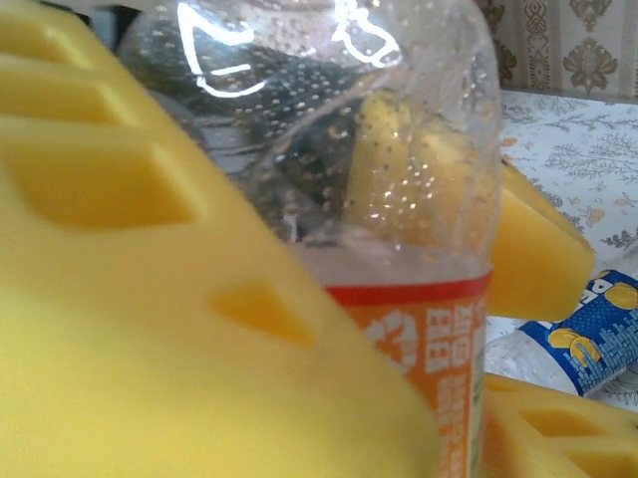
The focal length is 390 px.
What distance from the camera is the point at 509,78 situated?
612 millimetres

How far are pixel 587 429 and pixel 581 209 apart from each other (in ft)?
1.25

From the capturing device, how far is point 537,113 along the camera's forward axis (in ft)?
1.68

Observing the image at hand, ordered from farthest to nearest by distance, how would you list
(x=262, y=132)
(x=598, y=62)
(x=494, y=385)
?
(x=598, y=62), (x=494, y=385), (x=262, y=132)

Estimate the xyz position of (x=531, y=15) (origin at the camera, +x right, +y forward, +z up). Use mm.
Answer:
(284, 520, 302)

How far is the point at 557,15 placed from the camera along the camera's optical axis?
492 mm

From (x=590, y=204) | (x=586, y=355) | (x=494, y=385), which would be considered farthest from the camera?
(x=590, y=204)

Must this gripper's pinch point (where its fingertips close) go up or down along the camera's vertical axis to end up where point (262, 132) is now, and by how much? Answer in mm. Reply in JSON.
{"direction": "up", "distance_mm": 51}

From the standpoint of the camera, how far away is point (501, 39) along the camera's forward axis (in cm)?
58.0

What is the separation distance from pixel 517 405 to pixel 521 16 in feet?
2.03

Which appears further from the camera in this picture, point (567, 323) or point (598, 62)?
point (598, 62)

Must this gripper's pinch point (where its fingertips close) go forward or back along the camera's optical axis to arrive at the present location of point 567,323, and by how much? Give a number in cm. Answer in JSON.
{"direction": "forward", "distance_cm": 15.7}

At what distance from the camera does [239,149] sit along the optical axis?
0.06m

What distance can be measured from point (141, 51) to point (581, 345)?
0.28 metres

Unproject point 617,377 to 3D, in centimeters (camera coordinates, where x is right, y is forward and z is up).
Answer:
(20.7, 26.9, -9.8)

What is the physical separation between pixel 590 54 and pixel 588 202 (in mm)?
241

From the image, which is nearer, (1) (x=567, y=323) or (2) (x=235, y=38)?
(2) (x=235, y=38)

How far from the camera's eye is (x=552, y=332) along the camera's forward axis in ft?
0.82

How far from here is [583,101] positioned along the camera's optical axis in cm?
48.9

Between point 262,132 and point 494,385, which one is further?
point 494,385

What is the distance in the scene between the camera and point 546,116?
0.50 metres

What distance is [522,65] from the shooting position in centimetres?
57.9

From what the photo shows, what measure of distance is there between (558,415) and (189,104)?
83 millimetres

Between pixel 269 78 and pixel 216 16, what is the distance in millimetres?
13

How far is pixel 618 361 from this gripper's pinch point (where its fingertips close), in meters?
0.24

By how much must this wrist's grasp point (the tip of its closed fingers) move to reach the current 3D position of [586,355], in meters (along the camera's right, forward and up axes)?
(0.163, 0.145, -0.037)

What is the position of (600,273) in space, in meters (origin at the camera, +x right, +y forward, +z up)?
(0.196, 0.271, -0.024)
